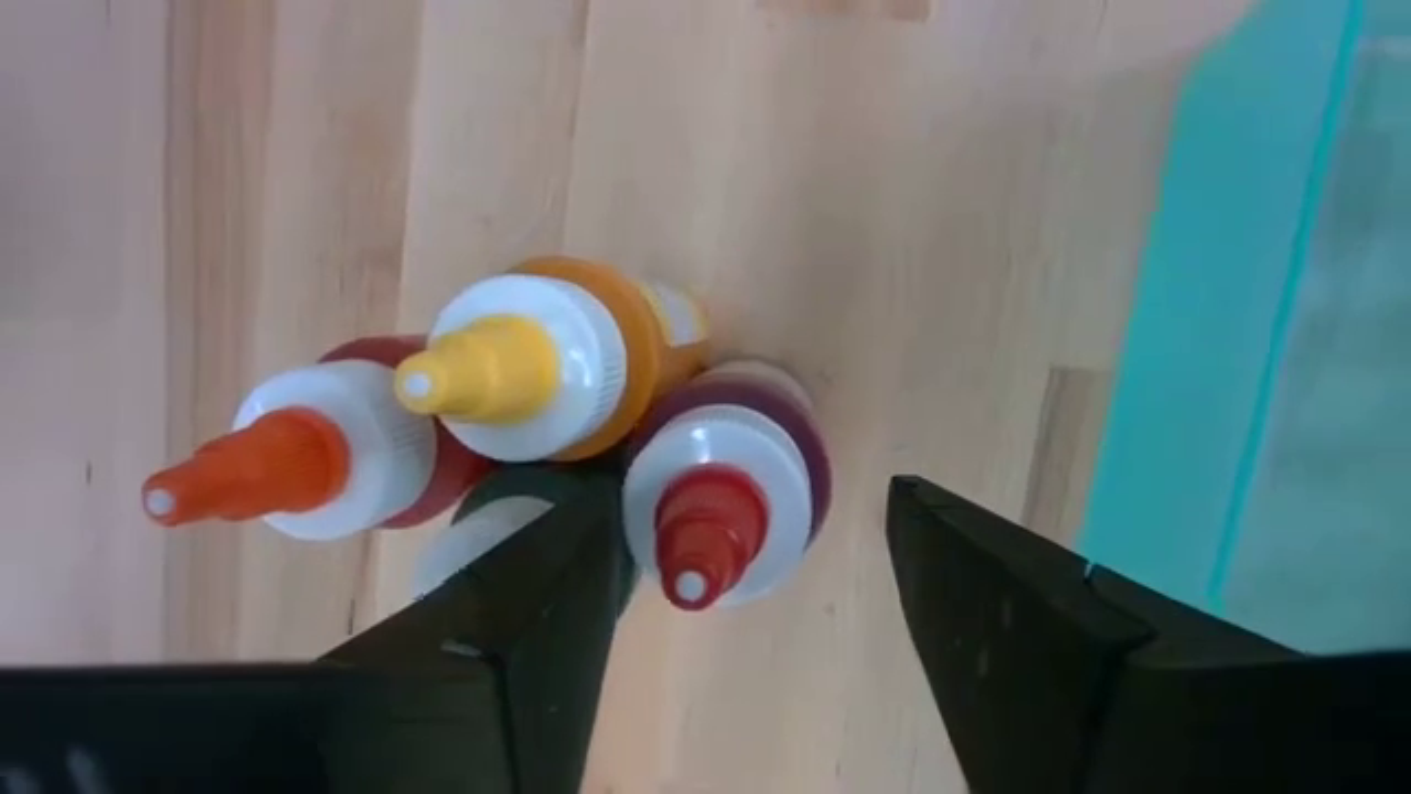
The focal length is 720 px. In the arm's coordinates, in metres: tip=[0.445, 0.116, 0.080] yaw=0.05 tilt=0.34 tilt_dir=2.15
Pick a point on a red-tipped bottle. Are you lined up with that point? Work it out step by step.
Red-tipped bottle: at (717, 497)
Spot straight below the gripper: (771, 514)
Error right in the picture ≈ -0.006 m
Error up in the picture ≈ 0.006 m
Picture right, in the arm's axes = (cos(yaw), sin(yaw)) = (cos(0.05), sin(0.05)) = (0.999, 0.050)
Picture up, in the arm's axes = (-sin(yaw), cos(yaw)) = (-0.050, 0.999)
Move = error right × picture right + error up × picture up = -0.006 × (0.999, 0.050) + 0.006 × (-0.050, 0.999) = (-0.006, 0.006) m
Target = tip + move = (0.445, 0.116) + (-0.006, 0.006) = (0.439, 0.122) m
Length of the move = √((-0.006)² + 0.006²) = 0.008 m
Lined up (within 0.02 m)? 0.008 < 0.02, so yes
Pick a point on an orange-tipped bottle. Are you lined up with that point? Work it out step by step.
Orange-tipped bottle: at (311, 468)
Spot straight below the gripper: (771, 514)
Error right in the picture ≈ -0.063 m
Error up in the picture ≈ 0.008 m
Picture right, in the arm's axes = (cos(yaw), sin(yaw)) = (cos(0.05), sin(0.05)) = (0.999, 0.050)
Picture up, in the arm's axes = (-sin(yaw), cos(yaw)) = (-0.050, 0.999)
Move = error right × picture right + error up × picture up = -0.063 × (0.999, 0.050) + 0.008 × (-0.050, 0.999) = (-0.063, 0.005) m
Target = tip + move = (0.445, 0.116) + (-0.063, 0.005) = (0.382, 0.121) m
Length of the move = √((-0.063)² + 0.005²) = 0.063 m
Lined up (within 0.02 m)? 0.063 ≥ 0.02, so no
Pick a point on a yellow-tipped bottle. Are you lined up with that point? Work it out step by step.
Yellow-tipped bottle: at (554, 362)
Spot straight below the gripper: (771, 514)
Error right in the picture ≈ -0.029 m
Error up in the picture ≈ 0.022 m
Picture right, in the arm's axes = (cos(yaw), sin(yaw)) = (cos(0.05), sin(0.05)) = (0.999, 0.050)
Picture up, in the arm's axes = (-sin(yaw), cos(yaw)) = (-0.050, 0.999)
Move = error right × picture right + error up × picture up = -0.029 × (0.999, 0.050) + 0.022 × (-0.050, 0.999) = (-0.030, 0.021) m
Target = tip + move = (0.445, 0.116) + (-0.030, 0.021) = (0.415, 0.137) m
Length of the move = √((-0.030)² + 0.021²) = 0.037 m
Lined up (within 0.02 m)? 0.037 ≥ 0.02, so no
